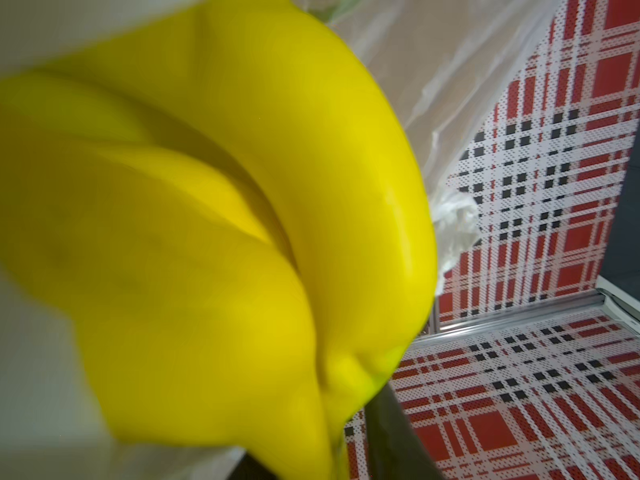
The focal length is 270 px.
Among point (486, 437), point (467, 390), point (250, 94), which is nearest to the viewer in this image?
point (250, 94)

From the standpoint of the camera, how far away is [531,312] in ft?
2.50

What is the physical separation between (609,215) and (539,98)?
0.38 meters

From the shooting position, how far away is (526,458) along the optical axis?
0.52m

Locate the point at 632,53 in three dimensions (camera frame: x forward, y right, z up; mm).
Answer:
(510, 630, 351)

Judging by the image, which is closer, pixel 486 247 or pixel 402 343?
pixel 402 343

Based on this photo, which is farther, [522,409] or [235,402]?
[522,409]

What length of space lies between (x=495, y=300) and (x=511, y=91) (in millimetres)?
521

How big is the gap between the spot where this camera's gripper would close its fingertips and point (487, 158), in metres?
0.67

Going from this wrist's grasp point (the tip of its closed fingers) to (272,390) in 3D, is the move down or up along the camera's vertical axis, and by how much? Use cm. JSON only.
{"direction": "up", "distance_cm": 2.0}

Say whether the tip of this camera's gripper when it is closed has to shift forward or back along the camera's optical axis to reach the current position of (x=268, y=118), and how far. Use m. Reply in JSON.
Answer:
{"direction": "back", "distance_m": 0.043}

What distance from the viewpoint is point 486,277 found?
2.408 feet

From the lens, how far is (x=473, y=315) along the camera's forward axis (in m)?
0.79

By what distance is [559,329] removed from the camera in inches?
28.58

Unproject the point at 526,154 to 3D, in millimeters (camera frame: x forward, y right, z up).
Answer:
(593, 474, 183)

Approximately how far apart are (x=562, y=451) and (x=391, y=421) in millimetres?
728

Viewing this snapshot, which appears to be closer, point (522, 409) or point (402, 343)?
point (402, 343)

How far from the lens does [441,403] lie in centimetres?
64.6

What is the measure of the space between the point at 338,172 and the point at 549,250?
2.935 feet

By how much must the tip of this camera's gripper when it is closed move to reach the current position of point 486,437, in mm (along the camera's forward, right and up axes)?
(472, 354, -344)

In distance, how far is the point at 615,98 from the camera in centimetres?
54.5

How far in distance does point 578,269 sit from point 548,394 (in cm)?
34.8

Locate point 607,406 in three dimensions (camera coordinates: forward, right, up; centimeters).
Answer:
(55.3, 61.6, -33.1)

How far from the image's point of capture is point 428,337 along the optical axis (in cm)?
78.7

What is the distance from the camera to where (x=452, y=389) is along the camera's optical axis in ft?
2.19

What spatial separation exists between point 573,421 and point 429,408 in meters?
0.29

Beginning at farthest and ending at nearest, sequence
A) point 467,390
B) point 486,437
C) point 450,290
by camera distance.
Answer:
point 450,290
point 467,390
point 486,437
